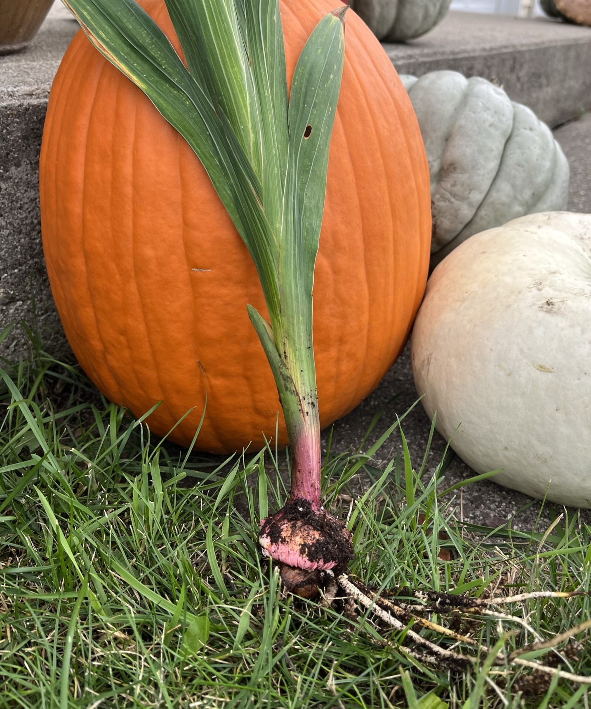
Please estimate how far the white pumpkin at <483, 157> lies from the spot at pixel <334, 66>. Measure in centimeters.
30.7 centimeters.
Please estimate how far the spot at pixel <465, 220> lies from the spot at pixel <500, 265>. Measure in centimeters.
20.6 centimeters.
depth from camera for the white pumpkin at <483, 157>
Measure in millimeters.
1147 millimeters.
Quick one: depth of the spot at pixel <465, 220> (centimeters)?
116.9 centimeters.
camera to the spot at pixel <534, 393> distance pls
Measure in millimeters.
899 millimeters.
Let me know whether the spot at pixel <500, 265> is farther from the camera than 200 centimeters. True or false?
False.
